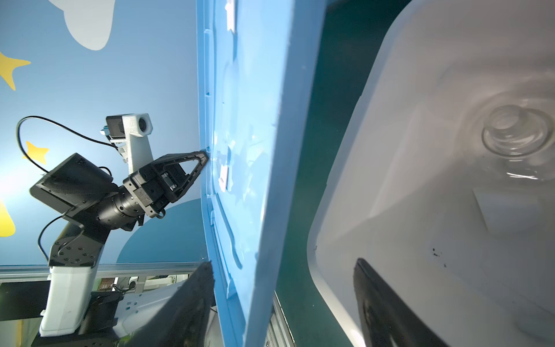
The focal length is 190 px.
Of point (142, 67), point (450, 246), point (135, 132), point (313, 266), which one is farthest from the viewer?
point (142, 67)

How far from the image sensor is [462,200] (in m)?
0.226

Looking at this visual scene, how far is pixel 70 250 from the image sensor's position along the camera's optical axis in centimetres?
29.0

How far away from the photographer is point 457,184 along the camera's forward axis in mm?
224

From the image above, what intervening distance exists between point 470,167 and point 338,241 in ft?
0.504

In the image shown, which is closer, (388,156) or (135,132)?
(388,156)

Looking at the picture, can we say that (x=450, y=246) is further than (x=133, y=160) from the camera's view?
No

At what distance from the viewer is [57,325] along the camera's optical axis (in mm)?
329

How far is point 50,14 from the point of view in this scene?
460 mm

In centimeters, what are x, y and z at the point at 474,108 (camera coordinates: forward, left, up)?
(19.0, -19.1, 4.6)

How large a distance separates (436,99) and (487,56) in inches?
1.64

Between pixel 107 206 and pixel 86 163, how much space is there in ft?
0.216

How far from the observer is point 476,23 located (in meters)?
0.141

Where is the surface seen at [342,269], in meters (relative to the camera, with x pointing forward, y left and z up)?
(0.178, -0.058, -0.094)

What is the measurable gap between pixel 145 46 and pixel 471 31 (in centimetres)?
67.8

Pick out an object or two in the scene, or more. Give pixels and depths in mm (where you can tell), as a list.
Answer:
- open white bin [421, 150]: 201 mm
- glass flask [516, 135]
- light blue lid [255, 120]

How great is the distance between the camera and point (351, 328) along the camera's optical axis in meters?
0.135

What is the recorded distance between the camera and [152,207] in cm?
28.0
